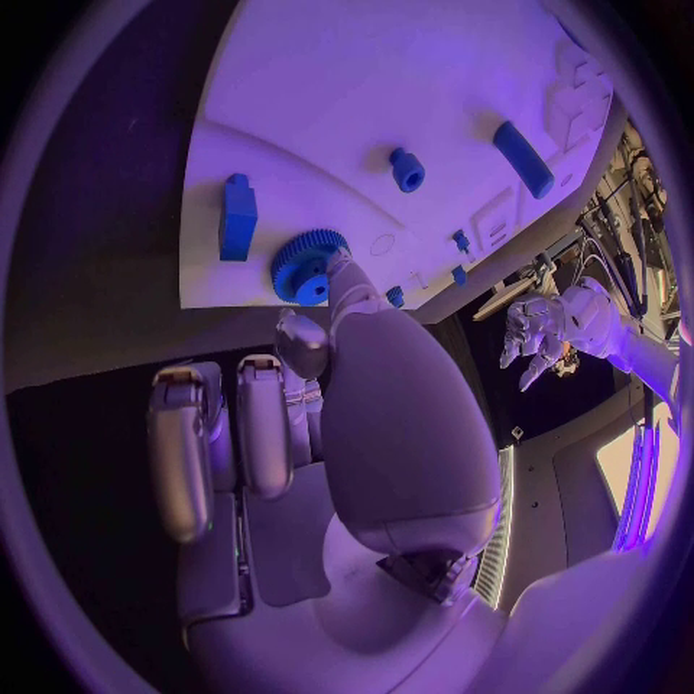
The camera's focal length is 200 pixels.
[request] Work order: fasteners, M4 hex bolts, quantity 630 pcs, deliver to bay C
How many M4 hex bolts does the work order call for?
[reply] 630 pcs
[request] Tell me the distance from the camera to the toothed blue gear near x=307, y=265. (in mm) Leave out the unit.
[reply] 120
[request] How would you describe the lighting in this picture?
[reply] The scene has a strong purple tint, with dark areas around the edges.
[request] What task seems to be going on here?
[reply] A robot hand seems to be handling or sorting plastic parts laid out on a pale surface.
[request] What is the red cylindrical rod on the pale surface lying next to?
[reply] The rod is blue, not red; it's near a raised square outline.
